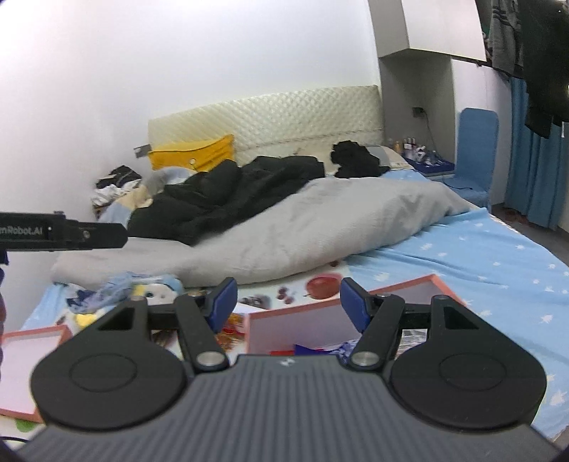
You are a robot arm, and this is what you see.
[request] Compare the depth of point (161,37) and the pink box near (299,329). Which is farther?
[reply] point (161,37)
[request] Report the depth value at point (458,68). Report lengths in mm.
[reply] 1352 millimeters
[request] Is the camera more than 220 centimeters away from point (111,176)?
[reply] no
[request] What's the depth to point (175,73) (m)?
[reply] 1.708 meters
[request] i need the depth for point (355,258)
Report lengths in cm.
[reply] 68.5 centimeters
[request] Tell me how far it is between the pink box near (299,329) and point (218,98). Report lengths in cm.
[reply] 189.9 centimeters
